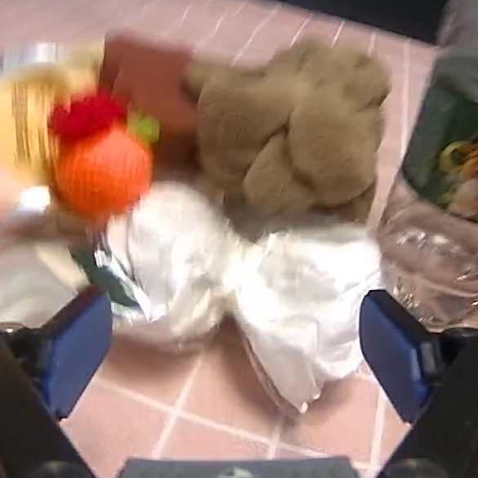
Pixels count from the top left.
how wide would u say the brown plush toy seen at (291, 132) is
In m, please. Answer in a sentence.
The brown plush toy seen at (291, 132) is approximately 0.086 meters in width.
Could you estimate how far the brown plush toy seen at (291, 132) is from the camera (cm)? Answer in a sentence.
Measured from the camera, the brown plush toy seen at (291, 132) is 24.7 centimeters away.
